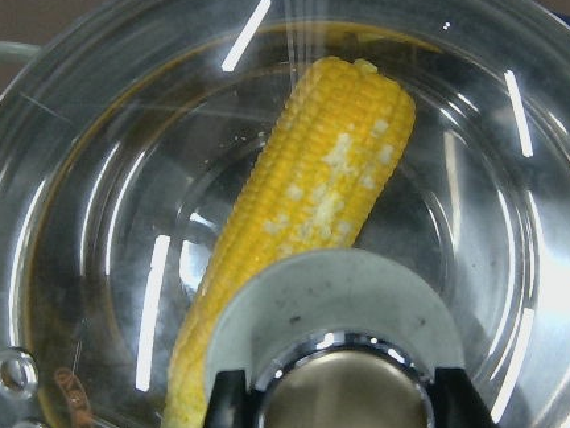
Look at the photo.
Of the spot at x=108, y=152 and the spot at x=285, y=333, the one with the larger depth is the spot at x=108, y=152.
The actual distance between the spot at x=408, y=132 and the spot at x=108, y=152 is close to 5 in.
The segment joining the spot at x=309, y=87 and the spot at x=348, y=399 has a length of 5 in.
The camera depth at the spot at x=408, y=132 is 9 in.
From the viewpoint of this photo, the spot at x=466, y=61 is 8 in away.
